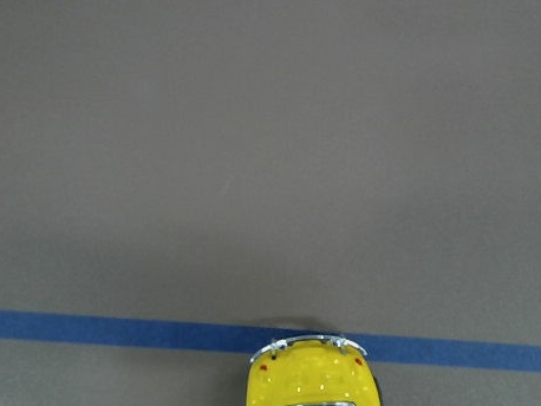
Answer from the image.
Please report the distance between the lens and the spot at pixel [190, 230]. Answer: About 20.6 cm from the camera.
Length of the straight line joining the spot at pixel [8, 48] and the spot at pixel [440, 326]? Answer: ~19.3 cm
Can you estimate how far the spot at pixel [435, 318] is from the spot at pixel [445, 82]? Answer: ~9.2 cm
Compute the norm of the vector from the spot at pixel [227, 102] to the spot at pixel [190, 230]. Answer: My estimate is 5.1 cm.
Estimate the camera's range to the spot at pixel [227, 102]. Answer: I'd estimate 21.0 cm.
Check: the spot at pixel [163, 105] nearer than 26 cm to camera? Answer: yes
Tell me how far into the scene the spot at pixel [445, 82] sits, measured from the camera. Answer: Estimated at 21.3 cm.
